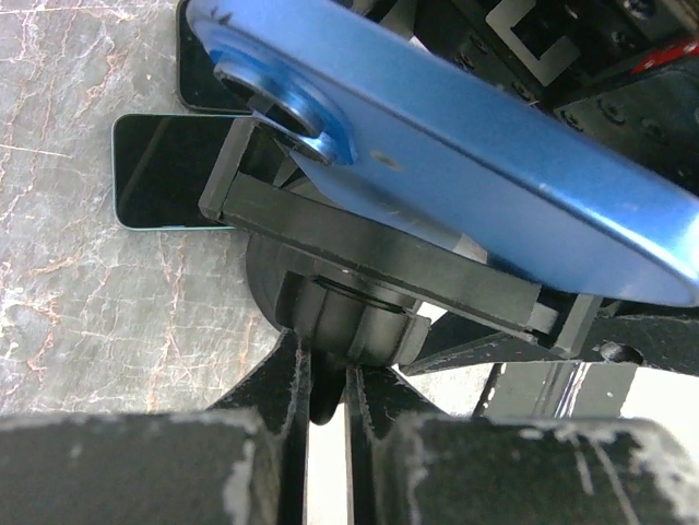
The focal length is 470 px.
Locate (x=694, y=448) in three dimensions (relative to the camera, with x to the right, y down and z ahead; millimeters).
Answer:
(289, 156, 398)

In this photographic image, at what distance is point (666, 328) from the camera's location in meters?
0.090

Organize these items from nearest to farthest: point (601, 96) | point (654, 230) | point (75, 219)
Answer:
point (654, 230) < point (601, 96) < point (75, 219)

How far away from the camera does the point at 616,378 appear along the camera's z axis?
377 mm

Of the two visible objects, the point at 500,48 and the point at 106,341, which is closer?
the point at 500,48

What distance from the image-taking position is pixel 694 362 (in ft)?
0.302

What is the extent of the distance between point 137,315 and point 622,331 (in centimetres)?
25.9

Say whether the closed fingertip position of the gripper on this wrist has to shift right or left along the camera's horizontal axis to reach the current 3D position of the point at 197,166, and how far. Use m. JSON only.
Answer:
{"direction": "left", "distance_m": 0.089}

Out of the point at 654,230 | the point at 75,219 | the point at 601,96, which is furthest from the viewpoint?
the point at 75,219

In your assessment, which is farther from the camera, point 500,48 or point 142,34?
point 142,34

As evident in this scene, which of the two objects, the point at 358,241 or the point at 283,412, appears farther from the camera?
the point at 358,241

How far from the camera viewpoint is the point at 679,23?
67mm

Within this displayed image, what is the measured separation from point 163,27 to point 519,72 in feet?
0.884

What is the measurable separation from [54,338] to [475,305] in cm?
26.2

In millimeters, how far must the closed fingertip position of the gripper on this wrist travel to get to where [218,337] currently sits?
166

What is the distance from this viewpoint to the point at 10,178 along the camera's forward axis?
0.263m

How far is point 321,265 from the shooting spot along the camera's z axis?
10.3 cm

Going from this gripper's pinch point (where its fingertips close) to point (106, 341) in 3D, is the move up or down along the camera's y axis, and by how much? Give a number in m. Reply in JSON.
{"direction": "down", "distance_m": 0.028}

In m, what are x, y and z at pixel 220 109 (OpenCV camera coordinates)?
(-0.081, -0.095, 0.293)

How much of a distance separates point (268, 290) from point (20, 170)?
0.158 meters

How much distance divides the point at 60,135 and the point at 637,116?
11.63 inches

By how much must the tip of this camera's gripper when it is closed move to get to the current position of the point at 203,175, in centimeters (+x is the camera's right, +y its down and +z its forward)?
(-8.5, -7.2, 14.0)

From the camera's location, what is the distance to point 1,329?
260 millimetres

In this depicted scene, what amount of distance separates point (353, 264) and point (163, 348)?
0.226m

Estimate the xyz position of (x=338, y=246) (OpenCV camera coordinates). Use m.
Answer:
(-0.002, -0.003, 0.097)

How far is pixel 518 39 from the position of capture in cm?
8.7

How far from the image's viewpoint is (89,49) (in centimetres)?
27.6
